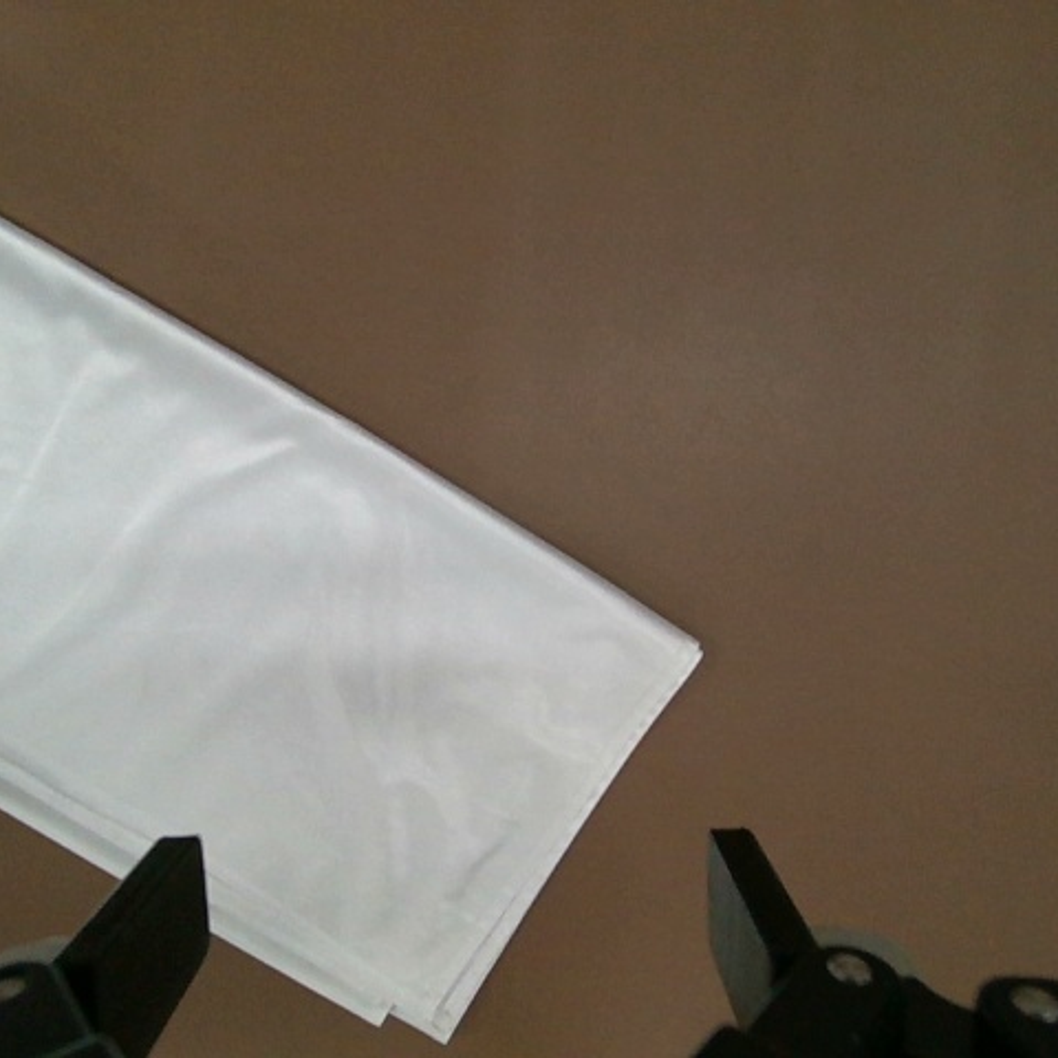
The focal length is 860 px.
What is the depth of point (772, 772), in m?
0.58
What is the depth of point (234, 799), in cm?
59.4
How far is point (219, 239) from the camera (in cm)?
56.9
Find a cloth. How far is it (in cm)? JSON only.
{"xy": [131, 589], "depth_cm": 58.6}
